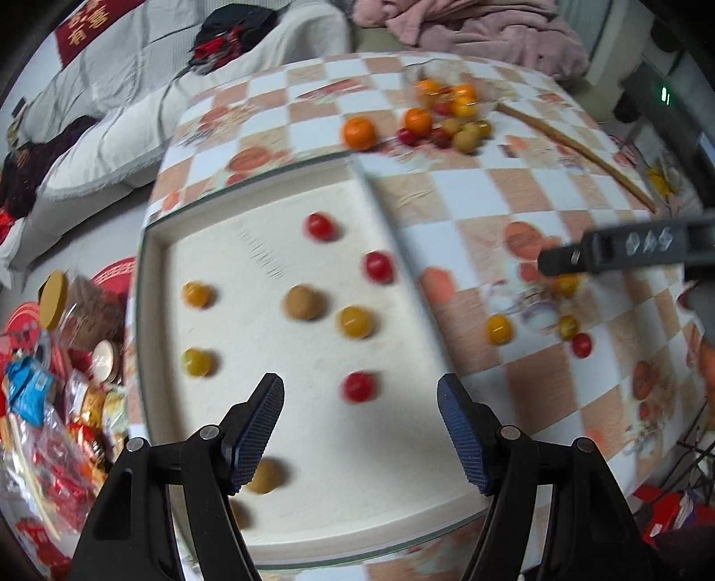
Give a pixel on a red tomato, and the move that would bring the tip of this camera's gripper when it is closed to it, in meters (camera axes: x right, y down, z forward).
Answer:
(358,385), offset (-0.001, 0.014, 0.033)

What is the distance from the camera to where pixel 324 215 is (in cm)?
20.4

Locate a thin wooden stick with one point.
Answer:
(582, 150)

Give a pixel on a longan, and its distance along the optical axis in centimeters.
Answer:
(305,302), 17.6 centimeters

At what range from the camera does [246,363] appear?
0.18 m

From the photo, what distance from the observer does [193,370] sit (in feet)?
0.54

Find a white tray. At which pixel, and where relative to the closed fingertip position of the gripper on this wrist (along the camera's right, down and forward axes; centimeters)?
(312, 500), offset (-3.2, 9.8, 2.1)

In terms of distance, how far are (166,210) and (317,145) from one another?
0.19 m

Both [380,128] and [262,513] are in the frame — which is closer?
[262,513]

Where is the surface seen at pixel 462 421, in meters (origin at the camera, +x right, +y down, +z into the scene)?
(0.035, 0.040, 0.084)

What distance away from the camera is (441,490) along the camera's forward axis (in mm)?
153

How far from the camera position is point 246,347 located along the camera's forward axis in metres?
0.19

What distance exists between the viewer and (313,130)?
272mm

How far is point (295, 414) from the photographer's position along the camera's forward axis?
172mm

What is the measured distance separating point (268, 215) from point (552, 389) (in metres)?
0.28

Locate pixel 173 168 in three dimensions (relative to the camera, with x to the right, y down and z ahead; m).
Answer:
(-0.247, -0.182, 0.270)

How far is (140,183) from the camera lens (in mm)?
815

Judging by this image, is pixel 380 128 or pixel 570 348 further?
pixel 380 128

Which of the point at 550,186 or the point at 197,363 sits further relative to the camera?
the point at 550,186

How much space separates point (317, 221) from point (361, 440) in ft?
0.52

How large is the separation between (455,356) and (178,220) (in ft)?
0.86
